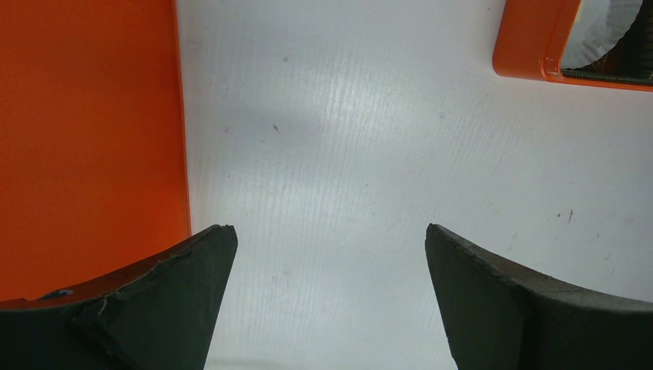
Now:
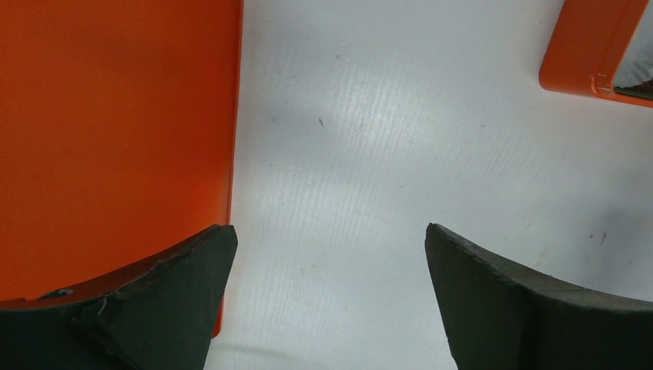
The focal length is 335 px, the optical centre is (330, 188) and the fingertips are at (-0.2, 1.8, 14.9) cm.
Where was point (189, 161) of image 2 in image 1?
[142, 180]
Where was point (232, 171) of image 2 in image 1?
[187, 187]
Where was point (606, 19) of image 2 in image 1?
[549, 3]
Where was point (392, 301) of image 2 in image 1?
[370, 299]
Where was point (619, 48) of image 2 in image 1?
[564, 31]
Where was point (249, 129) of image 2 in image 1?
[201, 142]
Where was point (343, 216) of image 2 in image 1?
[310, 220]
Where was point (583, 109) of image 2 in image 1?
[536, 93]
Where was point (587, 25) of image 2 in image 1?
[533, 9]
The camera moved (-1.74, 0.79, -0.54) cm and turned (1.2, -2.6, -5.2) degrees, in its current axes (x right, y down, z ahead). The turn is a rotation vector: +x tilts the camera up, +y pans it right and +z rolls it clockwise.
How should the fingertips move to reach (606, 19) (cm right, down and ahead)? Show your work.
Same point in image 1: (549, 3)
Lens distortion: small
With the camera's turn undone = (549, 3) rotated by (-1.2, 2.6, 5.2) degrees = (585, 28)
Parallax in x = 585 - 606 = -21 px
Pixels from centre = 585 - 330 = 255 px
Depth = (focal length · move right - pixels from centre · move ahead) / parallax = (335 · (-1.74) - 255 · (-0.54)) / (-21) = (-582.9 - (-137.7)) / (-21) = -445.2 / (-21) = 21.2 cm
Right of the camera ≈ 17.7 cm
Down from the camera ≈ -10.8 cm
From the fingertips = (right, down, depth) - fingertips = (17.7, -10.8, 21.2) - (-0.2, 1.8, 14.9) = (17.9, -12.6, 6.3) cm
Between the fingers? no
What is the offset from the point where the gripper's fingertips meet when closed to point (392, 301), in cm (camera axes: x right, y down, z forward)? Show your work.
Same point in image 1: (370, 299)
Lens distortion: small
With the camera's turn undone = (370, 299) rotated by (-1.2, 2.6, 5.2) degrees = (375, 311)
Parallax in x = 375 - 392 = -17 px
Pixels from centre = 375 - 330 = 45 px
Depth = (focal length · move right - pixels from centre · move ahead) / parallax = (335 · (-1.74) - 45 · (-0.54)) / (-17) = (-582.9 - (-24.3)) / (-17) = -558.6 / (-17) = 32.9 cm
Right of the camera = (x - centre x) · depth / focal length = (392 - 330) · 32.9 / 335 = 6.1 cm
Down from the camera = (y - centre y) · depth / focal length = (301 - 188) · 32.9 / 335 = 11.1 cm
From the fingertips = (right, down, depth) - fingertips = (6.1, 11.1, 32.9) - (-0.2, 1.8, 14.9) = (6.3, 9.3, 18.0) cm
Between the fingers? no
